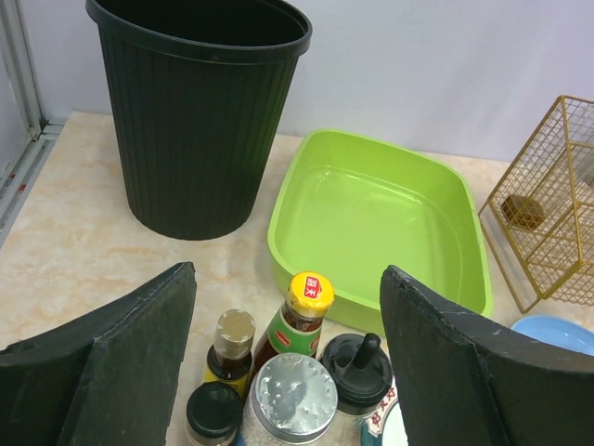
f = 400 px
Question: does point (81, 144) sit closer to the lens than point (2, 253) does
Answer: no

Question: Give the depth of point (133, 156) relative to the camera. Use millimeters. Write numbers in words.
Answer: four hundred sixty millimetres

Question: Range to point (198, 255)? Use millimeters. Write numbers in words.
Answer: five hundred twenty-four millimetres

Question: How much distance separates the camera from point (132, 254)? Use millimeters. Write numbers in words.
Answer: five hundred one millimetres

Question: What's the camera depth reading for point (67, 274)? Use millimeters. Write numbers in words.
Answer: four hundred fifty-eight millimetres

Question: How far is point (486, 303) from where the picture was taken? Use millimeters. Write numbers in words.
Answer: four hundred sixty-seven millimetres

